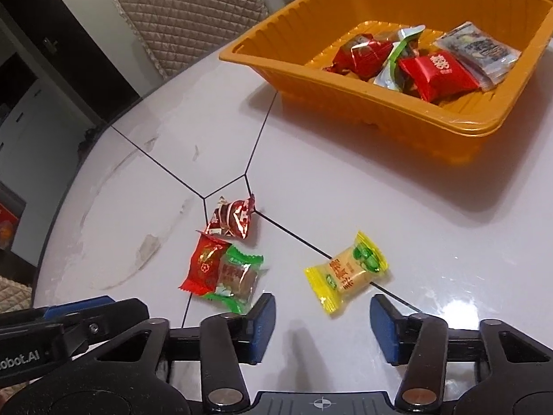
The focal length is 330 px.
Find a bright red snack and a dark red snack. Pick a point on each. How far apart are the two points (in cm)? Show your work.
Bright red snack: pixel (203, 264), depth ≈ 22.3 cm
Dark red snack: pixel (231, 218), depth ≈ 24.1 cm
Offset in the image plane ≈ 3.7 cm
Depth offset = 24.1 − 22.3 = 1.8 cm
Distance = √(offset in the image plane² + depth offset²) = √(3.7² + 1.8²) = 4.1 cm
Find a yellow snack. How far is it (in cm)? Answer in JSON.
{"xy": [346, 272], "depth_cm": 18.8}
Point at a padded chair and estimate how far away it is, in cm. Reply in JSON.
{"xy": [190, 0], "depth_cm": 83.6}
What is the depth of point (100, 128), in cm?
245.6
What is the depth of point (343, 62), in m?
0.296
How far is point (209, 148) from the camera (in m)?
0.328
